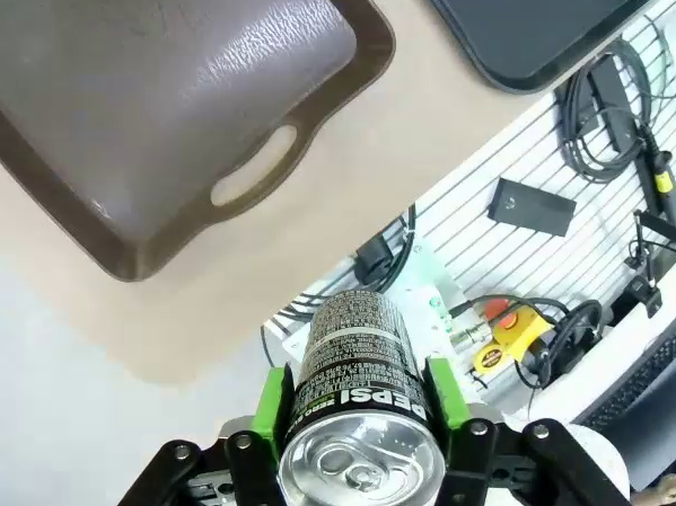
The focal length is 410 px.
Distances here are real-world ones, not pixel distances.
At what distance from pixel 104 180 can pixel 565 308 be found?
68.7cm

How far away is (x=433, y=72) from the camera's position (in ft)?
1.003

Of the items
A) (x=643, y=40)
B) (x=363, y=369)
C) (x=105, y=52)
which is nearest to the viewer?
(x=363, y=369)

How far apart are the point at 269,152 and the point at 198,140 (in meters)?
0.056

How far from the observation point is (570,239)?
0.602 m

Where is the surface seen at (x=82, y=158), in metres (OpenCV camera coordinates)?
(-0.202, -0.076, 0.275)

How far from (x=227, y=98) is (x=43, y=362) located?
0.347m

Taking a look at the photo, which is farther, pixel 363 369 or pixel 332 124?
pixel 332 124

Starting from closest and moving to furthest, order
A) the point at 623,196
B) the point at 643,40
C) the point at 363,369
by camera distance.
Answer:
the point at 363,369 → the point at 643,40 → the point at 623,196

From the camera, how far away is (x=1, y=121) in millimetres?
240

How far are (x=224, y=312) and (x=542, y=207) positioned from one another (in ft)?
1.517

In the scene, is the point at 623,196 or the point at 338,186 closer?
the point at 338,186

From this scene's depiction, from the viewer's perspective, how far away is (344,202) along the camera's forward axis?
13.31 inches

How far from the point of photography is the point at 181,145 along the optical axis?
29.0 centimetres

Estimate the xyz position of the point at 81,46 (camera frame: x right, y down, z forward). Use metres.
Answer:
(-0.194, -0.157, 0.238)

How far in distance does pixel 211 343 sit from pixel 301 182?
0.177 m

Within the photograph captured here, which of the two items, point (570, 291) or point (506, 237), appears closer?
point (506, 237)

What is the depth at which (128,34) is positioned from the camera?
24.4 cm

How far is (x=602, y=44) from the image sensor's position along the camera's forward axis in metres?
0.316

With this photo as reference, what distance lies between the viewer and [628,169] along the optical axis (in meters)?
0.580

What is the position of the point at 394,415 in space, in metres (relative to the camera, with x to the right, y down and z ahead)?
(0.015, 0.042, 0.100)

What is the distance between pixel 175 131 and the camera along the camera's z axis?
285mm

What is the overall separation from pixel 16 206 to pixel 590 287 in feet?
2.803
